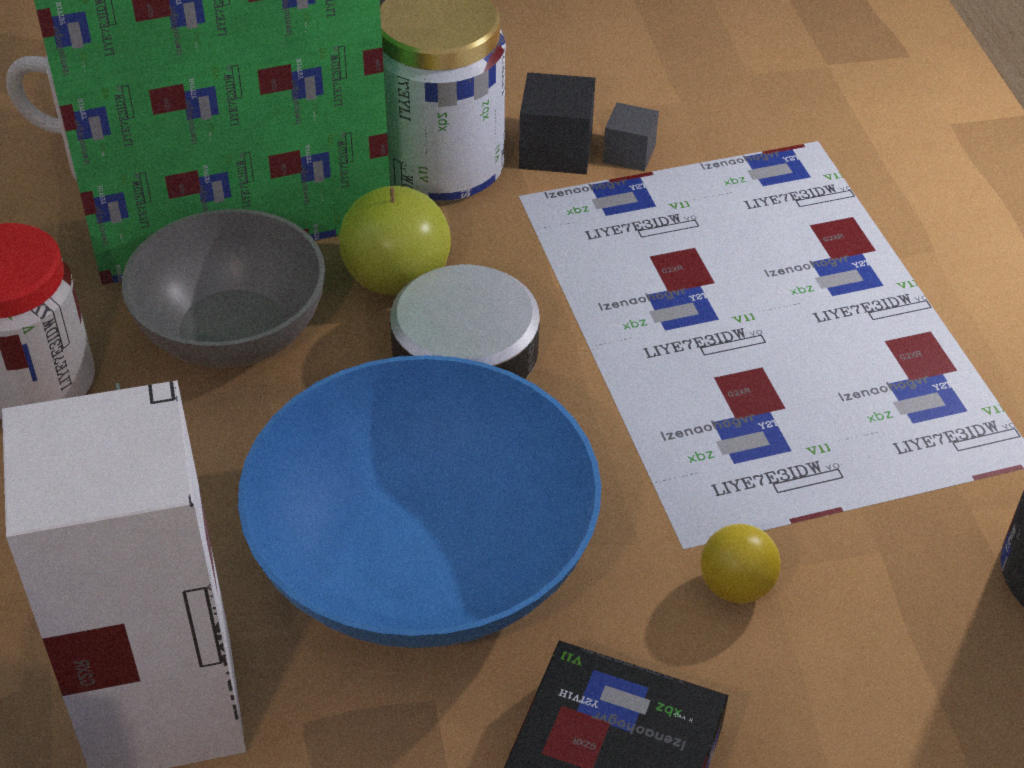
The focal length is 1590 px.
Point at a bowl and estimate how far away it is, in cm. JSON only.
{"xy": [419, 500], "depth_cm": 84.4}
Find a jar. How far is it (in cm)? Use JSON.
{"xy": [444, 95], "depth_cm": 95.2}
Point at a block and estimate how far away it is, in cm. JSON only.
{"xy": [630, 136], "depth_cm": 102.6}
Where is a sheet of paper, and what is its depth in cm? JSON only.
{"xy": [767, 342], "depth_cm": 93.4}
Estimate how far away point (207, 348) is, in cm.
86.5
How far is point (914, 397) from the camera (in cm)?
90.5
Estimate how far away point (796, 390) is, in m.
0.908
